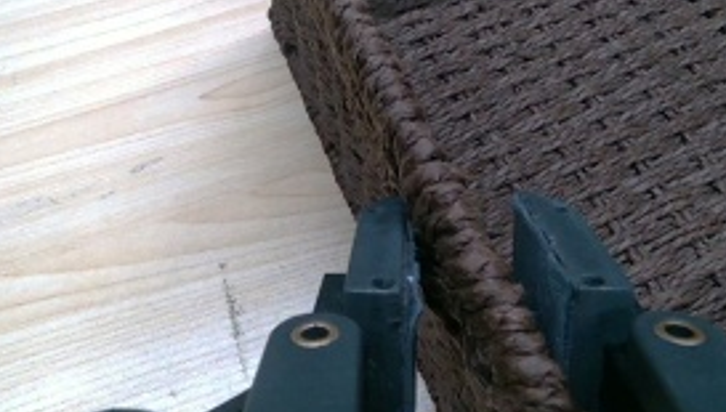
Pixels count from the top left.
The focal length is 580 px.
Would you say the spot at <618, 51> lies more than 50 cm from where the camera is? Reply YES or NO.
NO
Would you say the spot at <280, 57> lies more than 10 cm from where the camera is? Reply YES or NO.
YES
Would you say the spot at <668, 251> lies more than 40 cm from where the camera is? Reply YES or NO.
NO
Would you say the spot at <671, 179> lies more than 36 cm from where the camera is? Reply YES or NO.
NO
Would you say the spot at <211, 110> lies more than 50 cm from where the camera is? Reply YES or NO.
NO
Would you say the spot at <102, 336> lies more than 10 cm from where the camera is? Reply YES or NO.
YES
